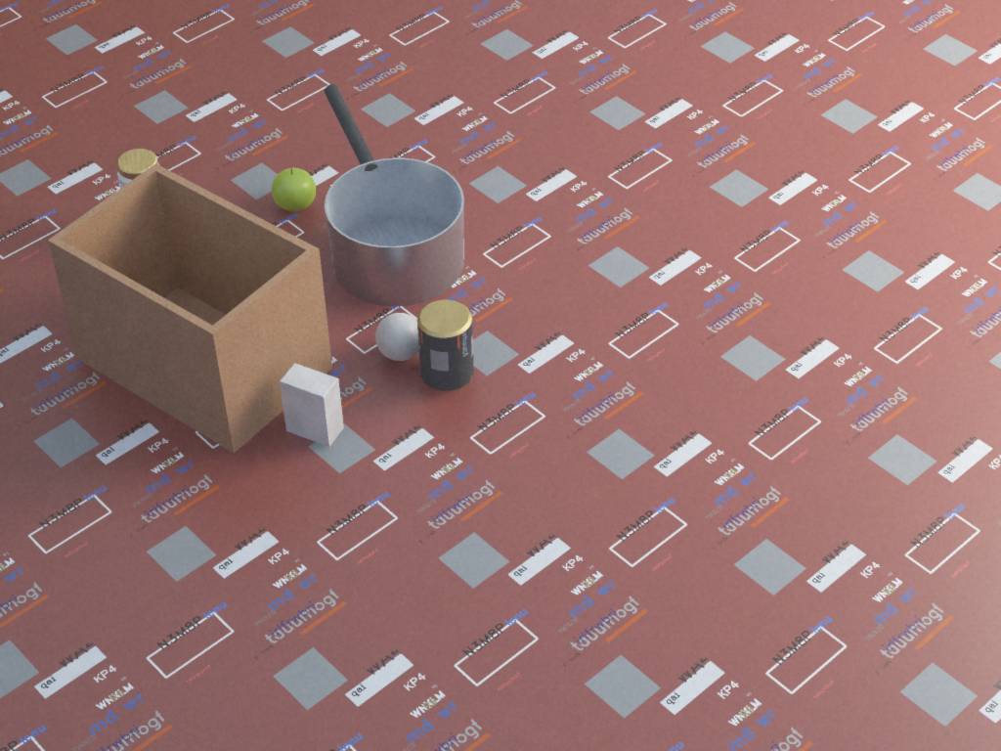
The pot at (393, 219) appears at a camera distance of 9.0 ft.
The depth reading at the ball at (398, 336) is 8.2 ft.
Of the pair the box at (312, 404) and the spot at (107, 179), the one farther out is the spot at (107, 179).
